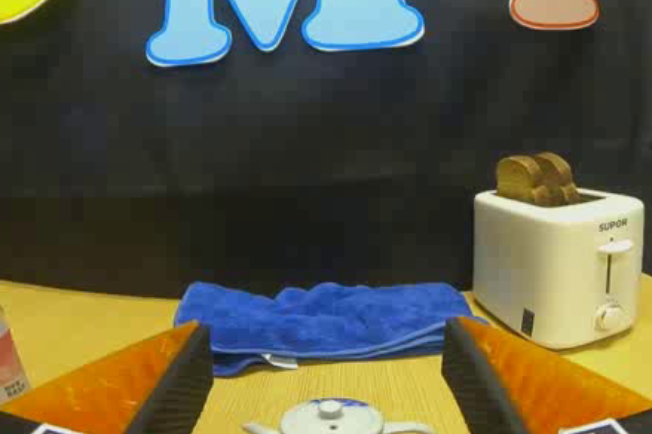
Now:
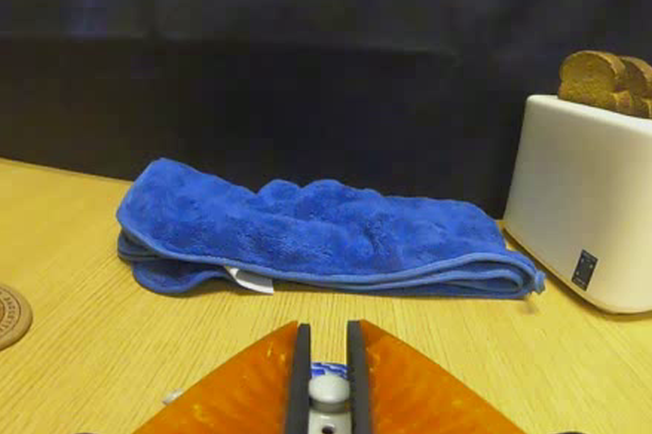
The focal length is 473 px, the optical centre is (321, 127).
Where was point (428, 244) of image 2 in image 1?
[405, 321]
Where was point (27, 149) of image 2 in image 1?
[76, 278]
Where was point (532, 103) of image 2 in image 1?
[477, 200]
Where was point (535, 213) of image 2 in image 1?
[490, 283]
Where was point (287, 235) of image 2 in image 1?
[302, 328]
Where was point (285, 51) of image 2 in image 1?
[278, 186]
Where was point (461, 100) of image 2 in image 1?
[421, 204]
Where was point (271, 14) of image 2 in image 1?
[262, 158]
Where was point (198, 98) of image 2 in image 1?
[215, 229]
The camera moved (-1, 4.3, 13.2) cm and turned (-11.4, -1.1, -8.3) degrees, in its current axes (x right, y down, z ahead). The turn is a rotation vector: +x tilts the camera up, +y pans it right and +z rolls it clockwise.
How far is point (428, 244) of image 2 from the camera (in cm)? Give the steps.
Same point in image 1: (405, 321)
Lens distortion: too large to triangulate
Depth ≈ 31.7 cm
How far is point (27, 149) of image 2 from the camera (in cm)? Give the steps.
Same point in image 1: (76, 278)
Lens distortion: too large to triangulate
Depth ≈ 48.8 cm
